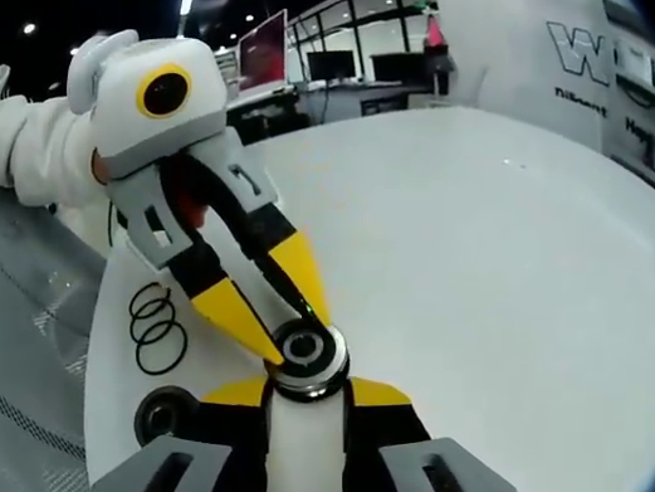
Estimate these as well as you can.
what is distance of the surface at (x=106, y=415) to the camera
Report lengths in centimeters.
Around 9.7 centimeters.
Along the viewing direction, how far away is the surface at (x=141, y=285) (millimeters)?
Around 202 millimeters.
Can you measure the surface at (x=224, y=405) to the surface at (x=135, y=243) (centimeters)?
Around 8.5 centimeters.
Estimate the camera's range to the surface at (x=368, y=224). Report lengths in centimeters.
Around 23.8 centimeters.
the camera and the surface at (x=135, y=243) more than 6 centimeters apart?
Yep.
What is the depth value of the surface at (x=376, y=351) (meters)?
Around 0.135 meters.
